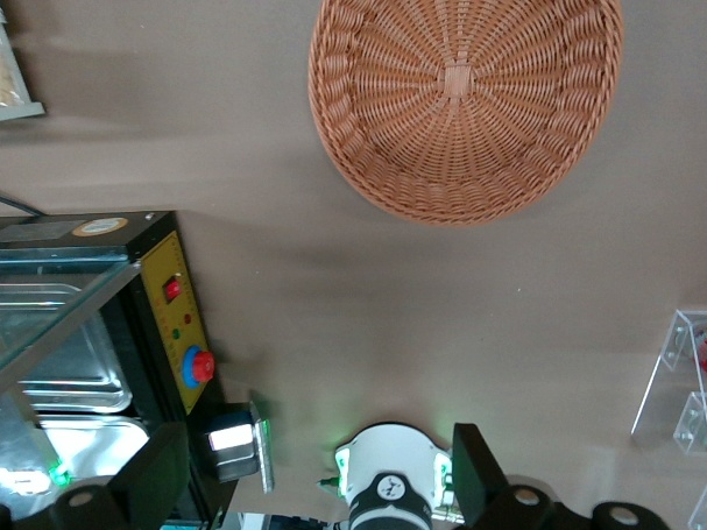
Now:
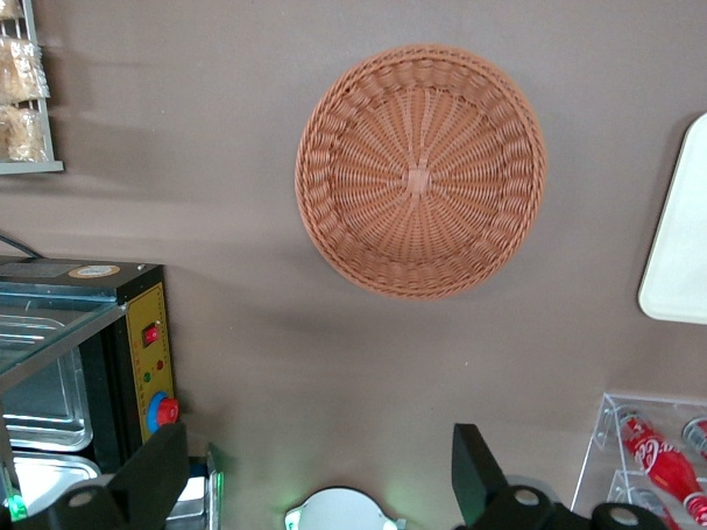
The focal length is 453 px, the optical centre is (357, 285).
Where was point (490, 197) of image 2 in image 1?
[547, 92]
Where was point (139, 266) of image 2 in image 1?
[147, 215]
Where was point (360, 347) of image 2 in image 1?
[400, 281]
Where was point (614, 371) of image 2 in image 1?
[690, 284]
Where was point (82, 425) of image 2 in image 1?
[119, 386]
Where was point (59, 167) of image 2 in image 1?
[39, 109]
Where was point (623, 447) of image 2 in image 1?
[700, 369]
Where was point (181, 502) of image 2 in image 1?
[230, 449]
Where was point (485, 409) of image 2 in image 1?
[540, 336]
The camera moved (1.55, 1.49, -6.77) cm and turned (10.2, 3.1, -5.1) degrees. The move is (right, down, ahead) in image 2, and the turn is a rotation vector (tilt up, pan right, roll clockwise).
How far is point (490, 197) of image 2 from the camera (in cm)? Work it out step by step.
Match in image 1: (547, 92)
Lens distortion: small
Corrected for the turn = (547, 92) rotated by (-10.2, -3.1, 5.1) degrees = (521, 199)
Parallax in x = 521 − 490 = 31 px
Pixels from centre = 521 − 357 = 164 px
Depth = (focal length × move right − pixels from centre × move ahead) ÷ parallax = (453 × 1.55 − 164 × (-6.77)) ÷ 31 = (702.15 − (-1110.28)) ÷ 31 = 1812.43 ÷ 31 = 58.5 cm
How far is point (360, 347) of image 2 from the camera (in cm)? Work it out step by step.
Match in image 1: (400, 281)
Lens distortion: small
Corrected for the turn = (400, 281) rotated by (-10.2, -3.1, 5.1) degrees = (372, 365)
Parallax in y = 365 − 347 = 18 px
Pixels from centre = 365 − 285 = 80 px
Depth = (focal length × move down − pixels from centre × move ahead) ÷ parallax = (453 × 1.49 − 80 × (-6.77)) ÷ 18 = (674.97 − (-541.6)) ÷ 18 = 1216.57 ÷ 18 = 67.6 cm
